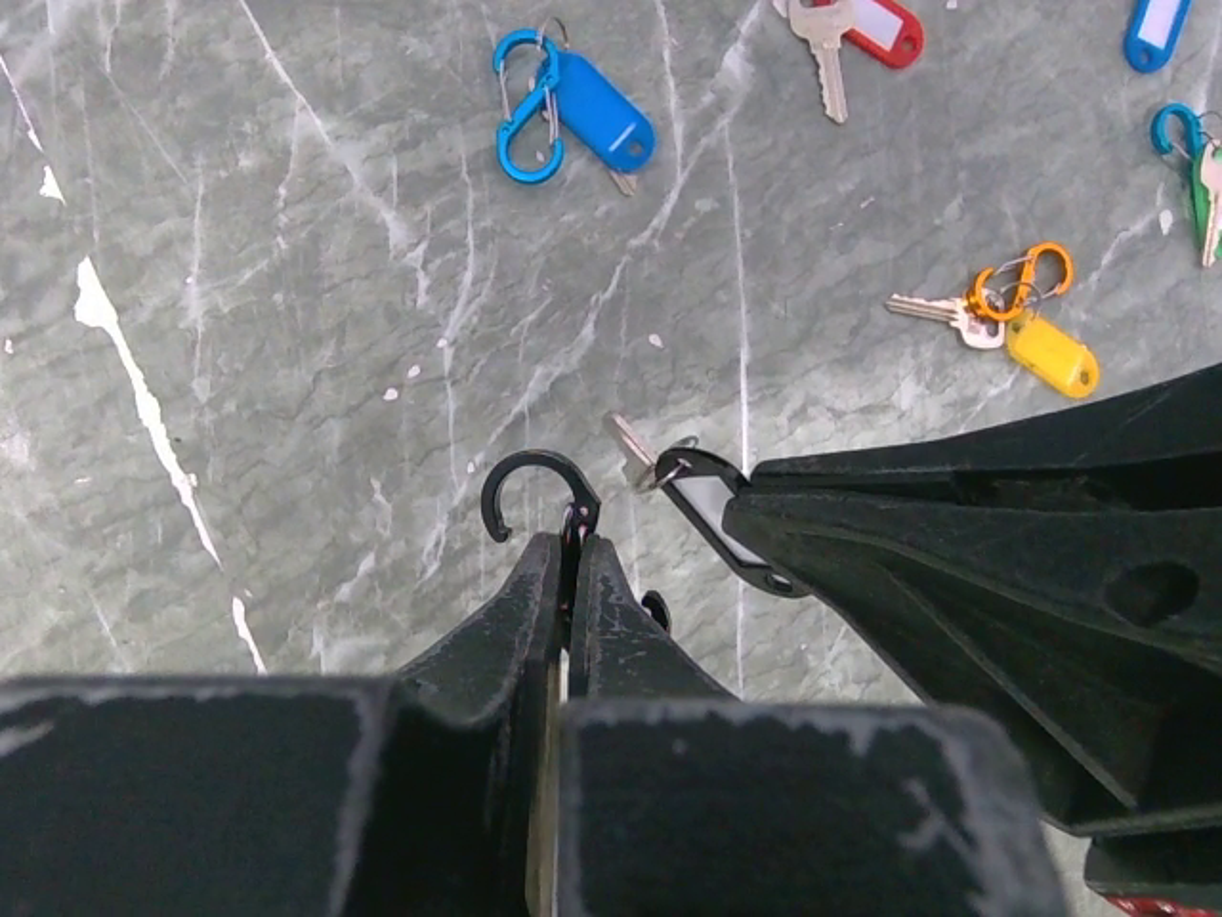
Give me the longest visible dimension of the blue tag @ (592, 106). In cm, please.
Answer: 4.1 cm
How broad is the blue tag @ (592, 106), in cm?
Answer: 2.1 cm
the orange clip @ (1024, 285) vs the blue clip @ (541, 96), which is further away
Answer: The orange clip
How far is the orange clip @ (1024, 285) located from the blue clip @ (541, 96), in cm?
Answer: 20.3 cm
